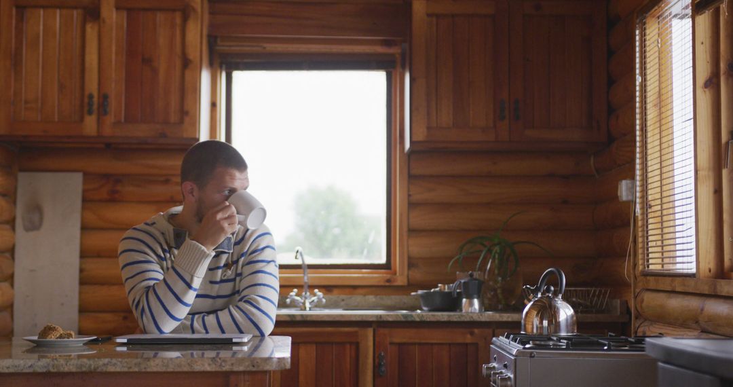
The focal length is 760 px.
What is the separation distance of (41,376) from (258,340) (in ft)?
1.79

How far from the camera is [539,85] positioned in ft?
11.9

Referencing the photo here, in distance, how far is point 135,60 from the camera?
11.7 feet

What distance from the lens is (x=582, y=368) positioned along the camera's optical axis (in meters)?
2.06

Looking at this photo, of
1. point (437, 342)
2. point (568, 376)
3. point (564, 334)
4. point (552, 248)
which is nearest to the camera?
point (568, 376)

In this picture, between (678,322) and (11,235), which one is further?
(11,235)

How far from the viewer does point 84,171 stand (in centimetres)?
385

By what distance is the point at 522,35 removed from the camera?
362 centimetres

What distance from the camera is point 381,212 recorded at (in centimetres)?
402

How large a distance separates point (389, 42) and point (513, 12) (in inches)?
27.0

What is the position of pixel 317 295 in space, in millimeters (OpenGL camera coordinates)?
(-238, -491, -3689)

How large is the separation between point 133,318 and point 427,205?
157 centimetres

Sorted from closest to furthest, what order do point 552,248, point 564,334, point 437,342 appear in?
1. point 564,334
2. point 437,342
3. point 552,248

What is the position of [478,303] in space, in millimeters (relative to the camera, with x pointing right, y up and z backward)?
(502, -490, -3408)

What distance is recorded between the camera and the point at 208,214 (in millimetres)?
2107

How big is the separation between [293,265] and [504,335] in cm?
162

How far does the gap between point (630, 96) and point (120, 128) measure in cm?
230

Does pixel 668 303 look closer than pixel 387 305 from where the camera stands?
Yes

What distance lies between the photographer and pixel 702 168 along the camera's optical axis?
2582 mm

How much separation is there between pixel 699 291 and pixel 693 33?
89cm

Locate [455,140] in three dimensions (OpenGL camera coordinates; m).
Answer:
(0.42, 0.25, -3.58)

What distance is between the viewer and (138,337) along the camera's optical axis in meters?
1.85

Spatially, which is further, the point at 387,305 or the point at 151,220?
the point at 387,305
